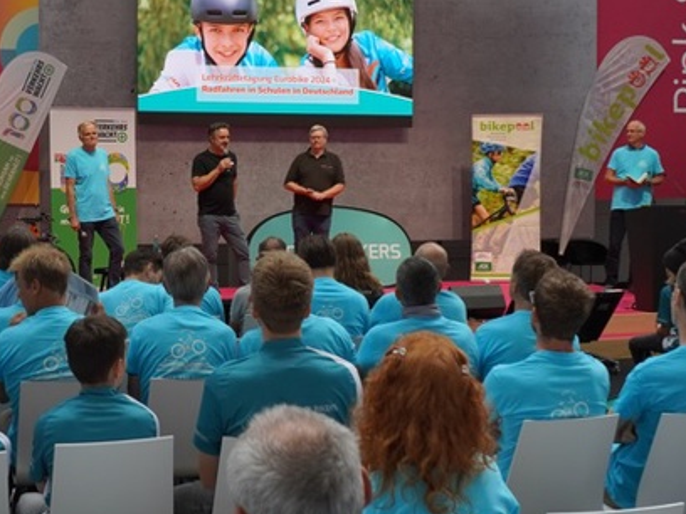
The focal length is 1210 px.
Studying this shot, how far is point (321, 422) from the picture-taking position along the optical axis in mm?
1820

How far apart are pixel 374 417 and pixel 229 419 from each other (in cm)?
84

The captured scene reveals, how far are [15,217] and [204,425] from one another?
821cm

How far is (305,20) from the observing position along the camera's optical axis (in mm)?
11251

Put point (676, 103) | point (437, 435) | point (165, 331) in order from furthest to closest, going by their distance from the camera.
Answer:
point (676, 103)
point (165, 331)
point (437, 435)

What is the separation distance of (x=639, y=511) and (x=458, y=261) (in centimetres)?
963

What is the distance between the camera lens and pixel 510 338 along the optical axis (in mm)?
4627

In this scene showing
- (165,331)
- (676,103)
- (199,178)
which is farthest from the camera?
(676,103)

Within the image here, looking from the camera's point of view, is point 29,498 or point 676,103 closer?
point 29,498

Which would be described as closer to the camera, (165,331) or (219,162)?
(165,331)

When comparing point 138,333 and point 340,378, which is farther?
point 138,333

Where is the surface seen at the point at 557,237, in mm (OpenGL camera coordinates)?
(2175, 196, -12322)

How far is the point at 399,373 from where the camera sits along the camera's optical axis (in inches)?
106

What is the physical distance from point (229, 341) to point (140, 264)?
162cm

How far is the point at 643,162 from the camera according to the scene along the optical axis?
11.5 metres

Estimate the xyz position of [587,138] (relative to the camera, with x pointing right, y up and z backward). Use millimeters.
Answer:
(2411, 1168, -11980)

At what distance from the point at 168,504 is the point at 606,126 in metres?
9.39

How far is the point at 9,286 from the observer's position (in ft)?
18.5

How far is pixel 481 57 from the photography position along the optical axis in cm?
1225

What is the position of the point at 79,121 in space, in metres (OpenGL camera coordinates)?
(-2.32, 1.19, -10.67)

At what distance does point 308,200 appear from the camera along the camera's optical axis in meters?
10.6

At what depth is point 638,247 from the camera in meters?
10.7

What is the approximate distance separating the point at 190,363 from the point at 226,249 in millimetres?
6555
